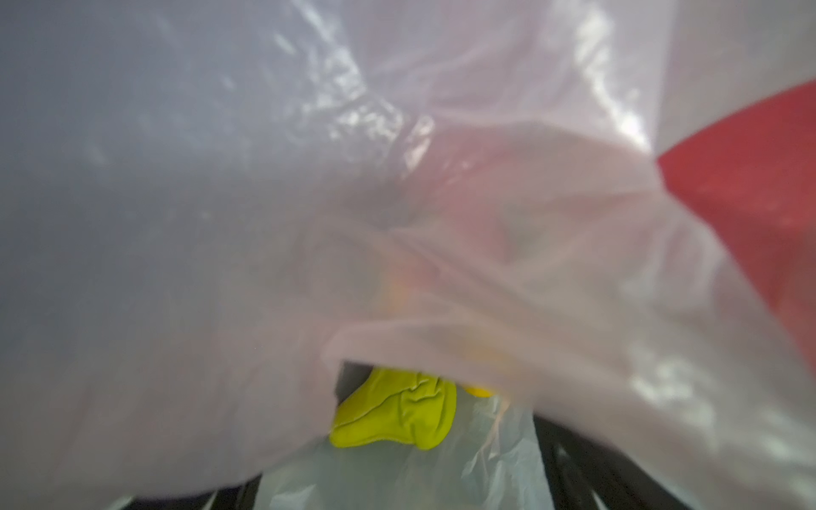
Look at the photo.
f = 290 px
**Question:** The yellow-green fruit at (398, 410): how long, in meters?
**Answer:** I make the yellow-green fruit at (398, 410) about 0.079 meters.

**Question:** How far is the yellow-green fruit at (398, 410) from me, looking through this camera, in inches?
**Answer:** Maybe 7.2 inches.

